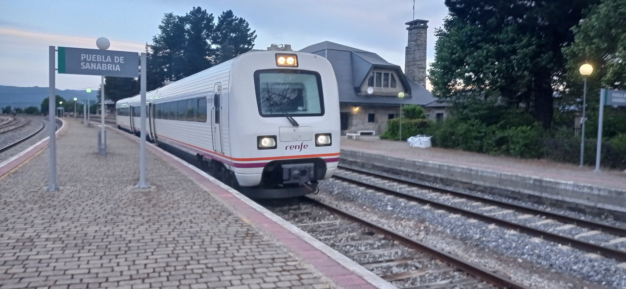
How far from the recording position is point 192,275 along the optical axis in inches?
183

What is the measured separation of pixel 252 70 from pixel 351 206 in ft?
11.6

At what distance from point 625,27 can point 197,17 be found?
5456 centimetres

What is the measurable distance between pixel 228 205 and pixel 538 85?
1494cm

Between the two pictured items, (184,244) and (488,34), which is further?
(488,34)

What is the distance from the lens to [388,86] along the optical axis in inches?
1358

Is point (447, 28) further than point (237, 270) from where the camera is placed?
Yes

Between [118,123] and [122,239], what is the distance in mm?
37082

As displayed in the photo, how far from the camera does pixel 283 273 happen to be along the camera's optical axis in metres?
4.76

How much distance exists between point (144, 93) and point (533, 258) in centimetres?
797

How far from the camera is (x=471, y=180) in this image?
1279 centimetres

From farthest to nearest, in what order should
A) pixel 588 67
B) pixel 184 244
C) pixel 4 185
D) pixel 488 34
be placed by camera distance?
pixel 488 34 → pixel 588 67 → pixel 4 185 → pixel 184 244

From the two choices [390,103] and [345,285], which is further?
[390,103]

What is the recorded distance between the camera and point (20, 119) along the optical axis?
61.7 m

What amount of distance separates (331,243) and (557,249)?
10.8 feet

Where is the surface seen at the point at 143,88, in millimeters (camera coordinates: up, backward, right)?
(1170, -9781, -3524)

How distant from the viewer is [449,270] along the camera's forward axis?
5.82 m

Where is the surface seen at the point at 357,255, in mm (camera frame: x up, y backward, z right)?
(-1531, -6492, 608)

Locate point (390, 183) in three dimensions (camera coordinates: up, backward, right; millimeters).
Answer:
(-1079, -13148, 2162)

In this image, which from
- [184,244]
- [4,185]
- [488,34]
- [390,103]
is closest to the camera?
[184,244]

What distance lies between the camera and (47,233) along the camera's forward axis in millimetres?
5984

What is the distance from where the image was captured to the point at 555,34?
17.5 meters

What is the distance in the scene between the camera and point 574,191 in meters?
10.1
